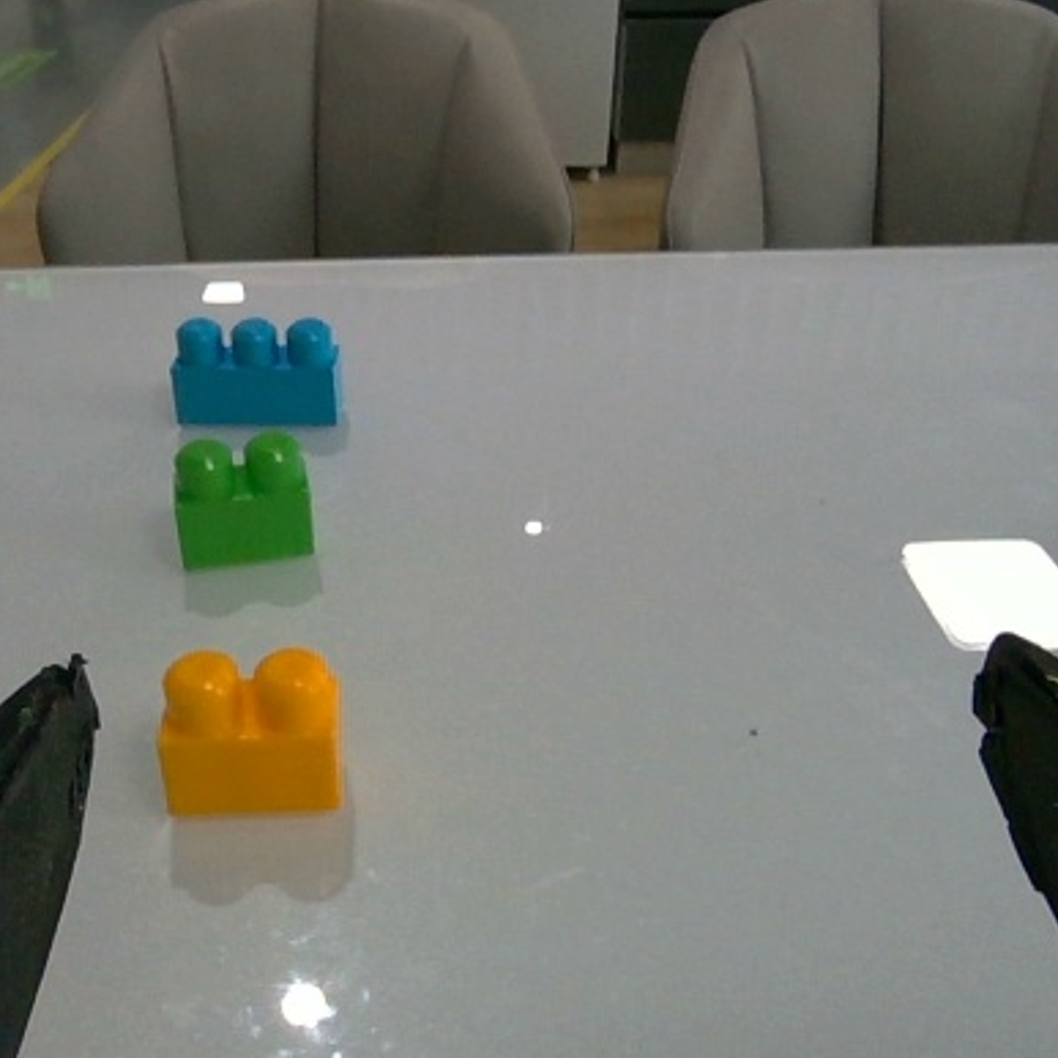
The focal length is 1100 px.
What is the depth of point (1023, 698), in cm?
9.3
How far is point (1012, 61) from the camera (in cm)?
101.3
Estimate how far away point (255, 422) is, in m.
0.644
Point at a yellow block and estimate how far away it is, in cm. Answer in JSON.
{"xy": [250, 734], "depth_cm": 37.8}
